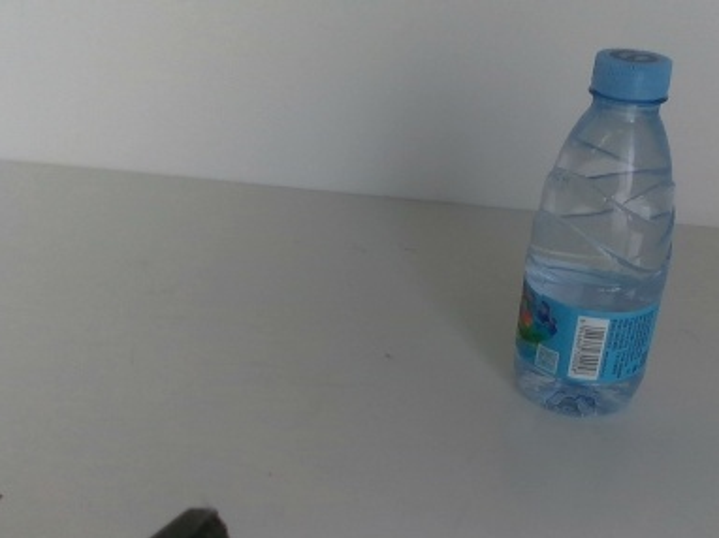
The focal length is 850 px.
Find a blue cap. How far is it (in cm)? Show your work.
Position in the image: (631, 72)
Edges: (593, 69), (669, 82)
Size in pixels = √((669 - 593)² + (82 - 69)²) = 77 px
Actual size ≈ 3.1 cm
Distance = focal length · actual size / size in pixels = 850 · 3.1 / 77 = 34.2 cm
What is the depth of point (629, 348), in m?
0.397
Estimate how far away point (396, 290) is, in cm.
51.5
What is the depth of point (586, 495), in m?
0.371
